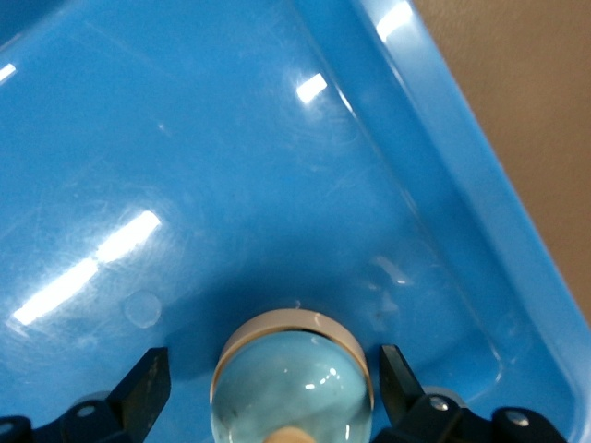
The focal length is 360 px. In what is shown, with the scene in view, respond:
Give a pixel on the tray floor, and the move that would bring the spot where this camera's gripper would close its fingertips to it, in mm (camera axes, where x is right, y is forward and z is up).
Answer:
(231, 139), offset (-14, -29, 91)

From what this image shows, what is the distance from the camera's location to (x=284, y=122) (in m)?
0.13

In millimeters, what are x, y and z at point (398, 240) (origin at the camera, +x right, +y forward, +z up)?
(40, 140, -7)

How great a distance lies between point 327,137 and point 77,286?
0.12 meters

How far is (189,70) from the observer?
0.13 m

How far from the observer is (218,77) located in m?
0.13

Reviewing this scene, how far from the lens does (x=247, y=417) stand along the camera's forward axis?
120 mm

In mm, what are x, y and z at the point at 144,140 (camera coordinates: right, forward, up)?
(-58, 135, 31)

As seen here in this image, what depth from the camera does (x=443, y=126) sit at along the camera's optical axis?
0.11m

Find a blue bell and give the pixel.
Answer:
(294, 389)

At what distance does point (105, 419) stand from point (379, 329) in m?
0.10

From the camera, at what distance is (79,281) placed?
0.14m

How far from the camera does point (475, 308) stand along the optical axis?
0.14 metres

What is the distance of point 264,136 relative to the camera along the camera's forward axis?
0.13m

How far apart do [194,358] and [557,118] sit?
0.566 feet
